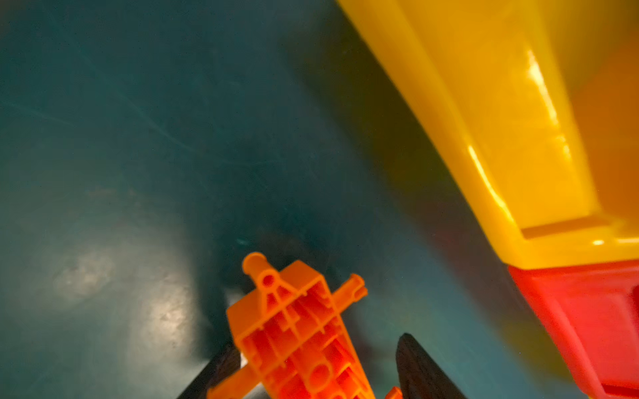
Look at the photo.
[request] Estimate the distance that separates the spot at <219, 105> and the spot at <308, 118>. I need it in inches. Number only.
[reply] 1.2
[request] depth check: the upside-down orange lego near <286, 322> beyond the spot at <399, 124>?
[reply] nope
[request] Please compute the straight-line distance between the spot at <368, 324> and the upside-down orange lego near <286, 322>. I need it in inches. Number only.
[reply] 2.2
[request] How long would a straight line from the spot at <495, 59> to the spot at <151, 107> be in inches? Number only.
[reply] 3.8
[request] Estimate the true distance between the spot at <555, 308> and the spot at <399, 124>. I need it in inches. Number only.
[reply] 3.5
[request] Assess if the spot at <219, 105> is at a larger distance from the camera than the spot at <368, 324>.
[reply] nope
